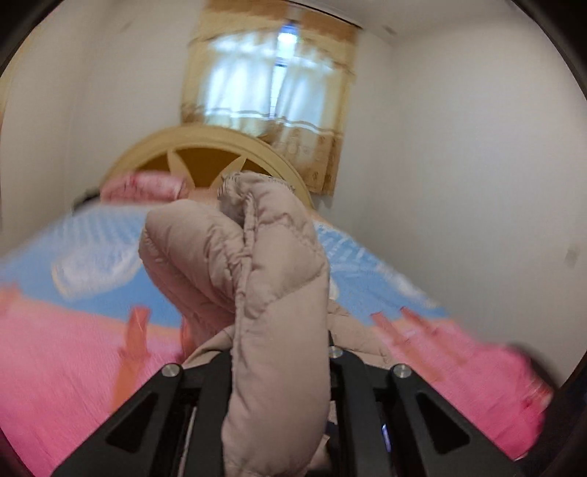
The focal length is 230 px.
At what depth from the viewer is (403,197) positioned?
1.74 meters

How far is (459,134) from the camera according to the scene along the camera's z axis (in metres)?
1.10

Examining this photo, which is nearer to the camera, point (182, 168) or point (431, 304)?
point (431, 304)

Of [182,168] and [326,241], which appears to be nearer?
[326,241]

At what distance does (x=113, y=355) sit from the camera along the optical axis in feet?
0.92

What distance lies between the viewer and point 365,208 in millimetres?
2245

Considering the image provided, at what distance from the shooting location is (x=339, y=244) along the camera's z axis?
1065mm

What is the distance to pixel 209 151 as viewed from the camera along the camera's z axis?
1.61 metres

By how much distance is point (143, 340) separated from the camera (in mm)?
342

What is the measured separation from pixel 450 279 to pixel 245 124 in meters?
2.02

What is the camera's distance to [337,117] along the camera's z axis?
1.75 metres

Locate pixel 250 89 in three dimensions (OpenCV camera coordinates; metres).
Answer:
(-0.300, -1.333, 1.500)

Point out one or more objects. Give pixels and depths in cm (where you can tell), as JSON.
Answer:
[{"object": "curtained window", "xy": [271, 80]}, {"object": "wooden headboard", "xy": [198, 154], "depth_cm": 158.9}, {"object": "folded pink cloth", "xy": [143, 185], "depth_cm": 110.7}, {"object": "jacket", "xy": [279, 278]}, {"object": "white wall", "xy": [477, 183]}]

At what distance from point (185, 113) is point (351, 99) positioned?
5.009 feet

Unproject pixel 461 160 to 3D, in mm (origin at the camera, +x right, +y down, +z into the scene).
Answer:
(1239, -633, 1143)

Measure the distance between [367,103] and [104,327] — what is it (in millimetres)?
2519

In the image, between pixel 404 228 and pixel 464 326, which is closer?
pixel 464 326

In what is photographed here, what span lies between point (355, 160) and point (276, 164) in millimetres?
823
